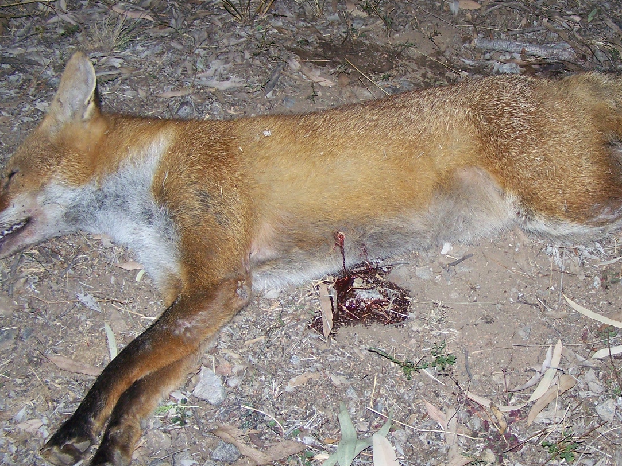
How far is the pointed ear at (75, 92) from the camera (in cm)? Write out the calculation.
Opposite edges: (86, 56), (60, 125)
True size: about 8.2 cm
Size in the image = sqrt((86 - 60)^2 + (125 - 56)^2) = 74 px
Focal length: about 1010 px
Distance = focal length * true size / size in the image = 1010 * 8.2 / 74 = 111.9 cm
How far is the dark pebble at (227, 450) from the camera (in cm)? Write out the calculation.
Opposite edges: (214, 448), (238, 458)
True size: about 2.5 cm
Size in the image = sqrt((238 - 214)^2 + (458 - 448)^2) = 26 px
Distance = focal length * true size / size in the image = 1010 * 2.5 / 26 = 97.1 cm
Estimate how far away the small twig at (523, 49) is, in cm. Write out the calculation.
Opposite edges: (472, 43), (574, 51)
True size: about 13.8 cm
Size in the image = sqrt((574 - 472)^2 + (51 - 43)^2) = 102 px
Distance = focal length * true size / size in the image = 1010 * 13.8 / 102 = 136.6 cm
